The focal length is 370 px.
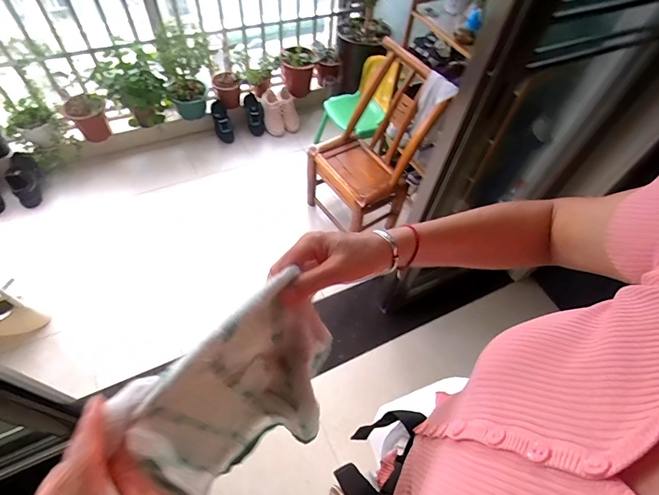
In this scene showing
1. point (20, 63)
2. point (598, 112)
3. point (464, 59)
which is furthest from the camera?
point (20, 63)

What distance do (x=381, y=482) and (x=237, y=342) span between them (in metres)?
0.253

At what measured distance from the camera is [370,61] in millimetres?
1733

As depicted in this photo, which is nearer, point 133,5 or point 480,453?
point 480,453

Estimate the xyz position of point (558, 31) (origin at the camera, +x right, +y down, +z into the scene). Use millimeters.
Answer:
(446, -419, 727)

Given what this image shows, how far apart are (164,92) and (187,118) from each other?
171 mm

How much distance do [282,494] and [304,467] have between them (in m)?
0.098

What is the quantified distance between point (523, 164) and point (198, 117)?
1513mm

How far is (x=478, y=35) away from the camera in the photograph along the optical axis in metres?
1.158

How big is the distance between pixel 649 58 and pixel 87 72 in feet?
6.588

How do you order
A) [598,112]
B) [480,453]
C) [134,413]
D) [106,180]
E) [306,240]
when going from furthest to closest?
1. [106,180]
2. [598,112]
3. [306,240]
4. [134,413]
5. [480,453]

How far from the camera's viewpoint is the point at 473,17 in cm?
117.5

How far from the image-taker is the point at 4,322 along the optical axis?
132.7 cm

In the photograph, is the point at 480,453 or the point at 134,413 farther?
the point at 134,413

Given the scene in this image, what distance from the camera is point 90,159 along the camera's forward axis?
1782 millimetres

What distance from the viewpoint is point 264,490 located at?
1.168 meters

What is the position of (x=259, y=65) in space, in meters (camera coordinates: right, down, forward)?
(-0.368, -0.953, 1.954)

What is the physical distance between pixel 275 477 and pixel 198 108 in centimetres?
164.7

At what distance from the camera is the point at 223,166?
1.965 meters

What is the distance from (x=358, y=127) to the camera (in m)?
1.718

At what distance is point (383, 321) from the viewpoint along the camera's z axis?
4.989 feet

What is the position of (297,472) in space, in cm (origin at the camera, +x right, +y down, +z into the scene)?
(-10.2, 71.8, 119.5)

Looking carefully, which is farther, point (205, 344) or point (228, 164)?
point (228, 164)
